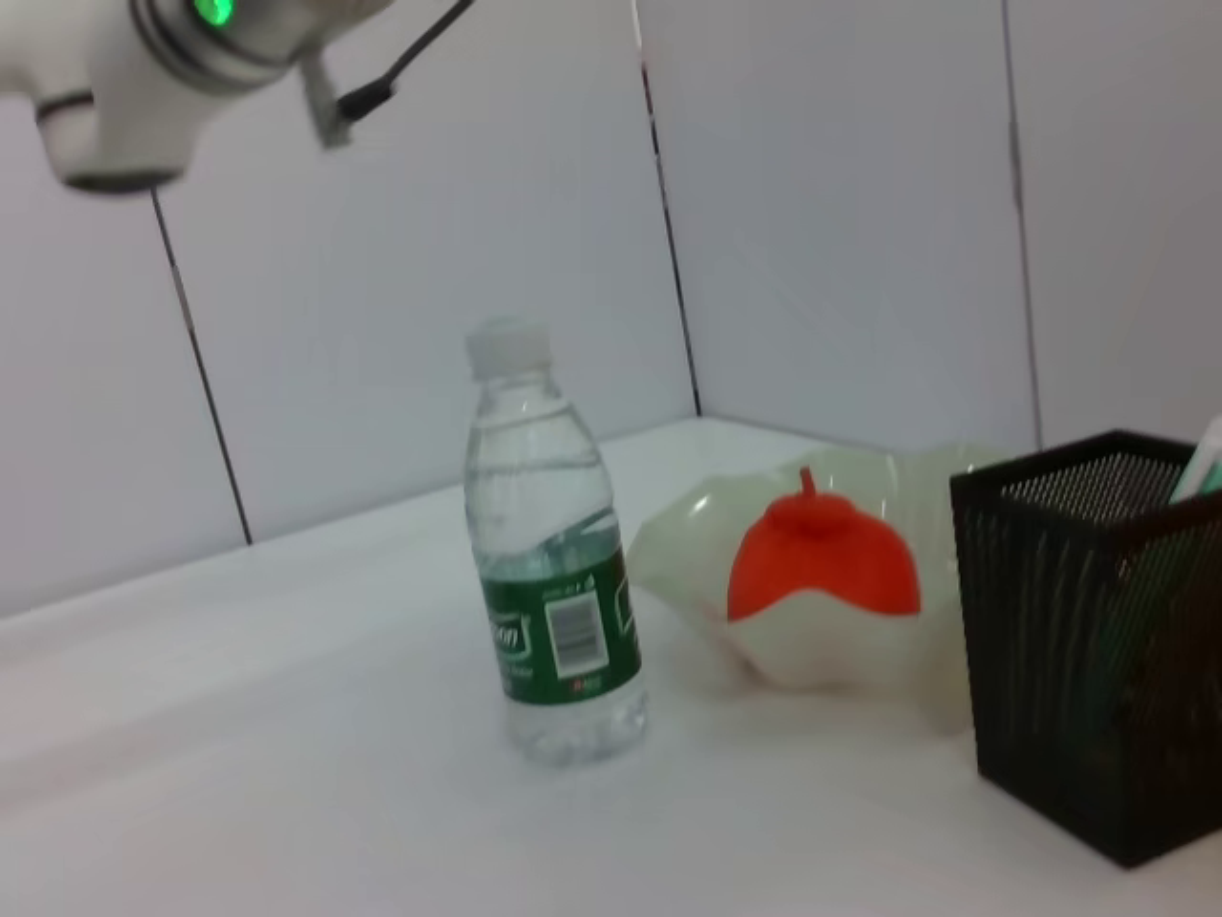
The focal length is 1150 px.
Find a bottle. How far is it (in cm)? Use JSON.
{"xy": [541, 514], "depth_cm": 44.3}
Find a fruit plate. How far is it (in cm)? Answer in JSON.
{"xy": [808, 644], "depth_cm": 45.9}
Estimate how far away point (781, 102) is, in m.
0.828
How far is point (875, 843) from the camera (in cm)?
38.5
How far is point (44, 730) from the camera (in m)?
0.602
